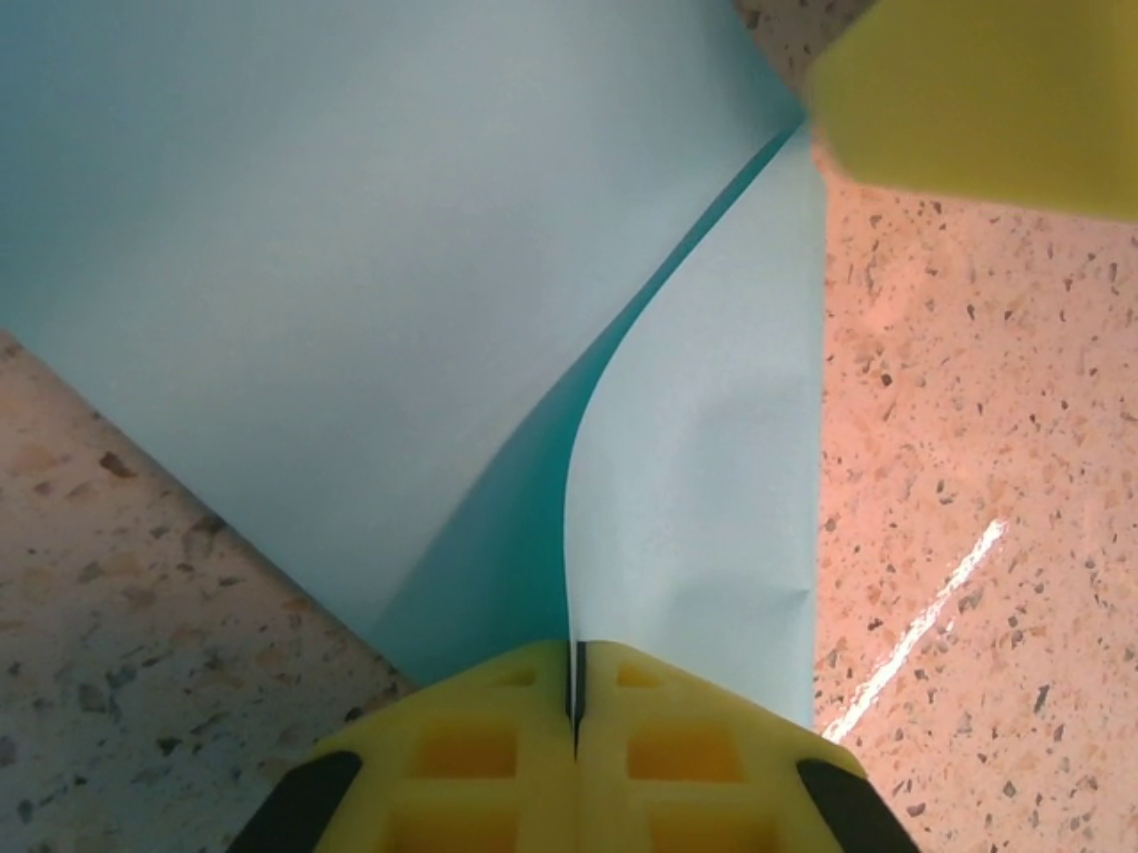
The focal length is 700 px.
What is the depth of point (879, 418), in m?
0.113
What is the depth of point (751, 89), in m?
0.102
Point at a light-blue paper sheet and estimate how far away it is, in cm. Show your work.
Location: (445, 285)
Endpoints: (47, 361), (820, 361)
Size in the image = 820 - 47 = 773 px
Real size: about 10.1 cm
Depth = focal length * real size / size in the image = 700 * 10.1 / 773 = 9.1 cm
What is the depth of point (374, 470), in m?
0.085
